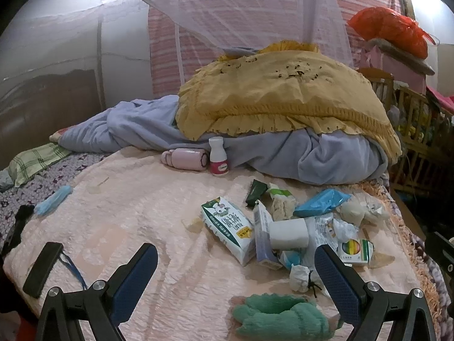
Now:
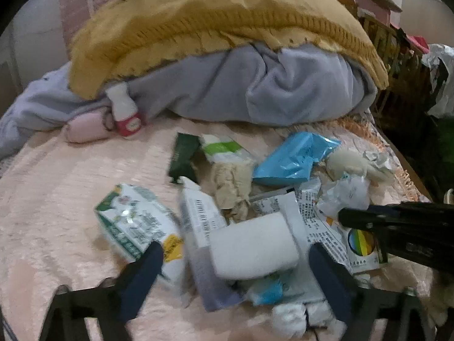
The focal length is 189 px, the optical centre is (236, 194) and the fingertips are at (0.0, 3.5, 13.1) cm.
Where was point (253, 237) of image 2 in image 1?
[290, 228]
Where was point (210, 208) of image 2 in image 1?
[269, 218]
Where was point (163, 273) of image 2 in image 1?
[238, 243]
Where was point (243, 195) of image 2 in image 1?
[288, 216]
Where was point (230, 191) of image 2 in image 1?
[281, 212]
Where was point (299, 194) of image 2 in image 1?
[318, 219]
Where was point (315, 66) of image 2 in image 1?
[340, 147]
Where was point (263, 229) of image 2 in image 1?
[295, 226]
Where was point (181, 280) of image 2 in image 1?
[246, 249]
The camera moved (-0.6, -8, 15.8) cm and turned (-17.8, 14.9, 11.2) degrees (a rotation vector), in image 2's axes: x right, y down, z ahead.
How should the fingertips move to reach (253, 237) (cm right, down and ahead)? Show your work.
Same point in image 1: (290, 228)
Lens distortion: small
With the camera's turn undone = (290, 228) rotated by (17.8, -14.9, -11.2) degrees = (239, 163)
Disparity in y = 163 - 237 = -74 px
Pixels from centre = 163 - 194 = -31 px
Depth = (focal length * move down - pixels from centre * move ahead) / disparity = (189 * (-8) - (-31) * 15.8) / (-74) = (-1512 - (-489.8)) / (-74) = -1022.2 / (-74) = 13.8 cm
Right of the camera = (x - centre x) * depth / focal length = (253 - 236) * 13.8 / 189 = 1.2 cm
Down from the camera = (y - centre y) * depth / focal length = (237 - 194) * 13.8 / 189 = 3.1 cm
From the fingertips = (right, down, depth) - fingertips = (1.2, 3.1, 13.8) - (0.0, 3.5, 13.1) = (1.2, -0.4, 0.7) cm
Between the fingers? maybe
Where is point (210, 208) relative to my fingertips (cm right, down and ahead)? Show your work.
Same point in image 1: (269, 218)
Lens distortion: small
With the camera's turn undone = (269, 218) rotated by (17.8, -14.9, -11.2) degrees = (218, 157)
Disparity in y = 157 - 208 = -51 px
Pixels from centre = 157 - 194 = -37 px
Depth = (focal length * move down - pixels from centre * move ahead) / disparity = (189 * (-8) - (-37) * 15.8) / (-51) = (-1512 - (-584.6)) / (-51) = -927.4 / (-51) = 18.2 cm
Right of the camera = (x - centre x) * depth / focal length = (210 - 236) * 18.2 / 189 = -2.5 cm
Down from the camera = (y - centre y) * depth / focal length = (208 - 194) * 18.2 / 189 = 1.3 cm
From the fingertips = (right, down, depth) - fingertips = (-2.5, 1.3, 18.2) - (0.0, 3.5, 13.1) = (-2.5, -2.2, 5.1) cm
Between the fingers? no
